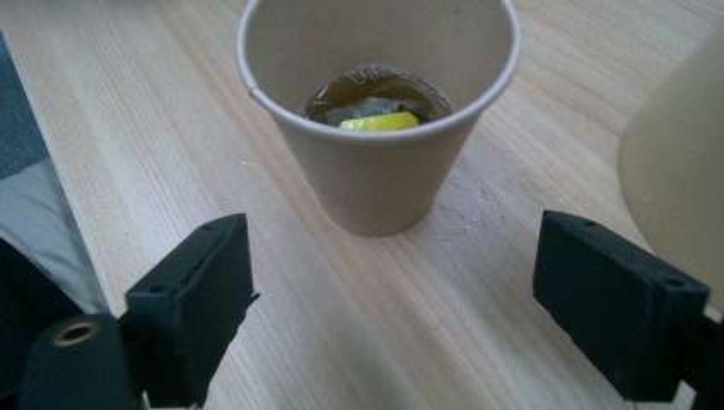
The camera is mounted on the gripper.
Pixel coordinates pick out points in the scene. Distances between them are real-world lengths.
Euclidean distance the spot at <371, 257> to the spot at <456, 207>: 44 millimeters
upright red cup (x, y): no upright red cup visible
